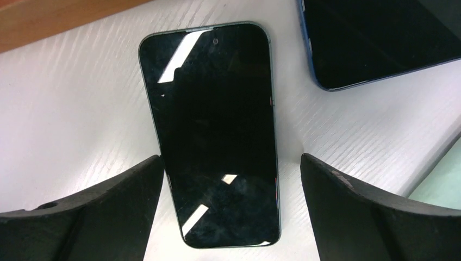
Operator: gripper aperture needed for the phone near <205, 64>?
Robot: about 2.8 inches
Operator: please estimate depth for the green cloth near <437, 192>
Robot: about 5.6 inches
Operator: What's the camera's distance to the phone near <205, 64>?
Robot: about 5.1 inches
